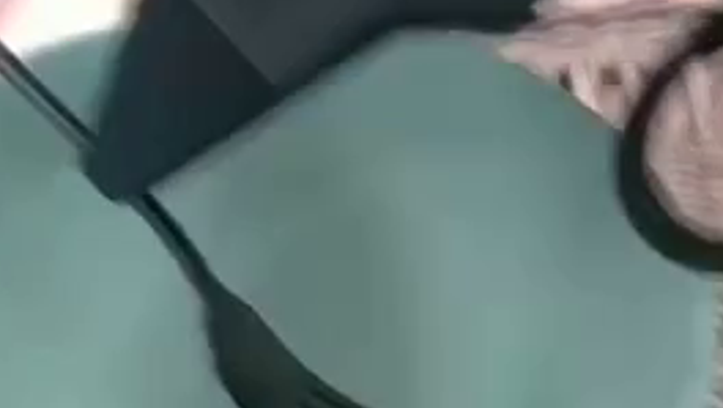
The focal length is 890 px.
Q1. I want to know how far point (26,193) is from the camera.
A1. 17.8 centimetres.

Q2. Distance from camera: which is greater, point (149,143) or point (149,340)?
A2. Point (149,340).

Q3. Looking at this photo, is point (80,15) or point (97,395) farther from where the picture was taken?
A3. Point (80,15).

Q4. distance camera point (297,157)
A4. 19.0 centimetres.

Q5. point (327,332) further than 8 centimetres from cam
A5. Yes.

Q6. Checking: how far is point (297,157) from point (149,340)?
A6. 5.1 centimetres.

